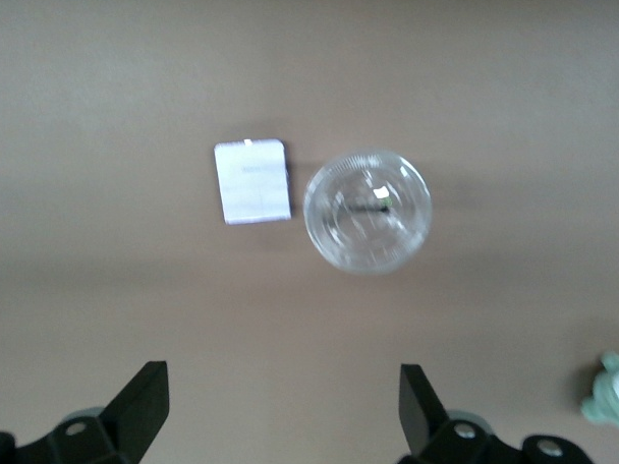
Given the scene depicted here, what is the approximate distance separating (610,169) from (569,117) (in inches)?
3.16

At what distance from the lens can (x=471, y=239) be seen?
0.462m

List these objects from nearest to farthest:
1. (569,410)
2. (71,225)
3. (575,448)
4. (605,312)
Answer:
(575,448) < (71,225) < (605,312) < (569,410)

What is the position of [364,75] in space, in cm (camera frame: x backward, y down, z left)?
(-41.5, -16.6, -5.9)

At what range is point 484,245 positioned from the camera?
46.4 cm

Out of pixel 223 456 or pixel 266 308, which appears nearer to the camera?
pixel 266 308

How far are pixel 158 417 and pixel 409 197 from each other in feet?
0.764

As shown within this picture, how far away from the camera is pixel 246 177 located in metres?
0.428

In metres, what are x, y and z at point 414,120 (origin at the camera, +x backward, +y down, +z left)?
(-0.427, -0.122, -0.115)

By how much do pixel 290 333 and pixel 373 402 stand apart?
0.486 ft

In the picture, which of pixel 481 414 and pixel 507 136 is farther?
pixel 481 414

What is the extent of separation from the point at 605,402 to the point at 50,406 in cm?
70.4

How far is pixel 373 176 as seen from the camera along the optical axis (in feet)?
0.996

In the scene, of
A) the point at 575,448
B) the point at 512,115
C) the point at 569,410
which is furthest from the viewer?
the point at 569,410

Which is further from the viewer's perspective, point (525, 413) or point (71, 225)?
point (525, 413)

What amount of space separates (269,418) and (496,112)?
46.8 centimetres

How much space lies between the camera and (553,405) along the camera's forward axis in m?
0.520

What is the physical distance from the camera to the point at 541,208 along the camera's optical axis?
453mm

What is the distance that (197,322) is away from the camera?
485mm

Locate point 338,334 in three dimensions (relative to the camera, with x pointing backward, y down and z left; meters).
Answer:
(-0.491, 0.128, -0.036)

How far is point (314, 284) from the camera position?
1.558 feet

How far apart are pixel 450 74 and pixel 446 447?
0.405 m

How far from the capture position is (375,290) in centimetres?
47.7
